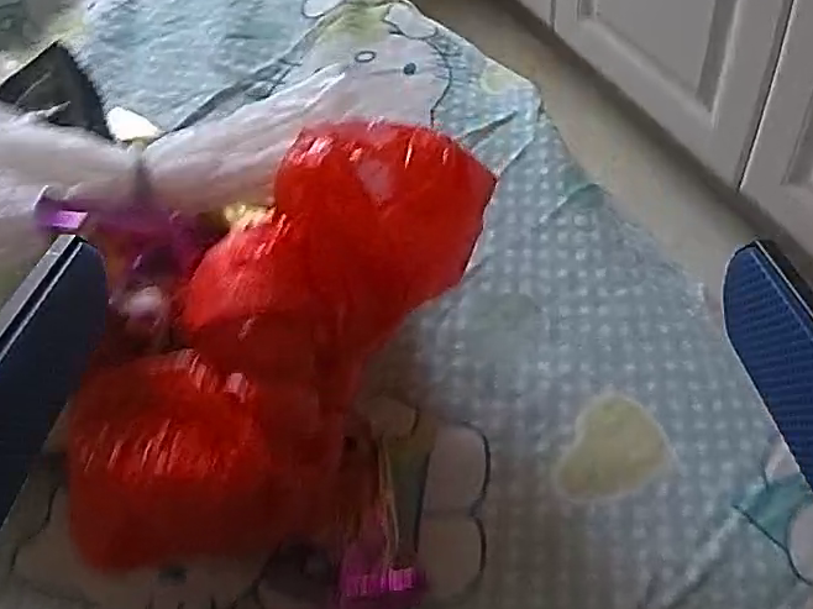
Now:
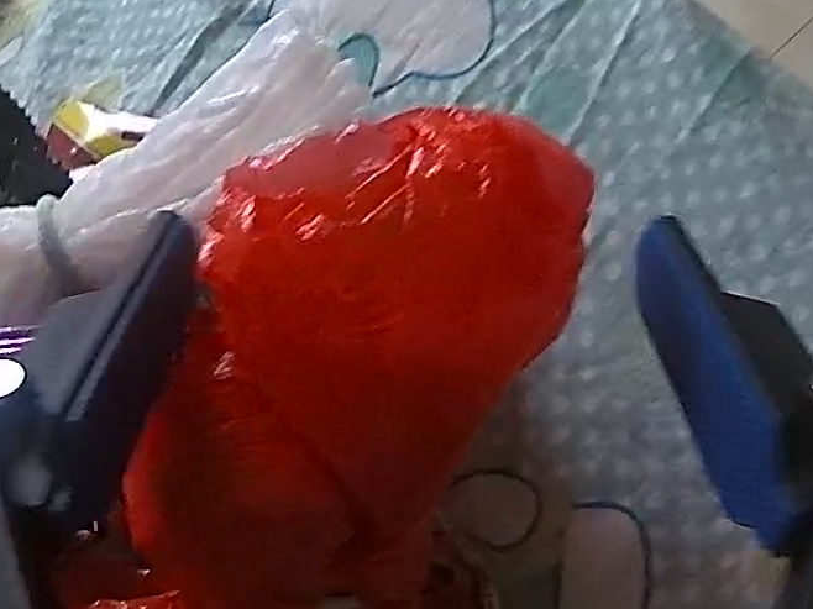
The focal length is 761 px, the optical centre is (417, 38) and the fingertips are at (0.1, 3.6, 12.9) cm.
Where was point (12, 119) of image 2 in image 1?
[94, 99]
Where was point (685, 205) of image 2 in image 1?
[538, 257]
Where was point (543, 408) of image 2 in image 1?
[426, 360]
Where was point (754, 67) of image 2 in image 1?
[599, 191]
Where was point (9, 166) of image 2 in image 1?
[95, 125]
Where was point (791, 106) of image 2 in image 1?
[619, 218]
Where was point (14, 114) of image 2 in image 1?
[94, 97]
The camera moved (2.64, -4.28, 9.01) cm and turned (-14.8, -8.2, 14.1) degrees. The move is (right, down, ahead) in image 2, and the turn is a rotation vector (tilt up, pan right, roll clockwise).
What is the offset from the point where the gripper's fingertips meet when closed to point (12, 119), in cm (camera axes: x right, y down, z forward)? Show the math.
Same point in image 1: (94, 99)
Lens distortion: too large to triangulate
Depth by eye: about 17.1 cm
Right of the camera: about -10.2 cm
Down from the camera: about 2.0 cm
Offset = (right, down, depth) - fingertips = (-10.2, 2.0, 17.1) - (0.1, 3.6, 12.9) = (-10.3, -1.6, 4.2) cm
Between the fingers? no
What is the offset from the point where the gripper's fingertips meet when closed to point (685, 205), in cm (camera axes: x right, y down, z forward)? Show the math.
Same point in image 1: (538, 257)
Lens distortion: large, but it mostly cancels out here
With the camera's turn undone = (538, 257) rotated by (14.8, 8.2, -14.1) degrees = (673, 11)
Disparity in y = 11 - 205 = -194 px
Pixels from centre = 11 - 38 = -27 px
Depth = (focal length * move down - pixels from centre * move ahead) / disparity = (761 * (-4.28) - (-27) * 9.01) / (-194) = (-3257.08 - (-243.27)) / (-194) = -3013.81 / (-194) = 15.5 cm
Right of the camera: about 5.8 cm
Down from the camera: about 3.6 cm
Offset = (right, down, depth) - fingertips = (5.8, 3.6, 15.5) - (0.1, 3.6, 12.9) = (5.7, 0.0, 2.6) cm
Between the fingers? no
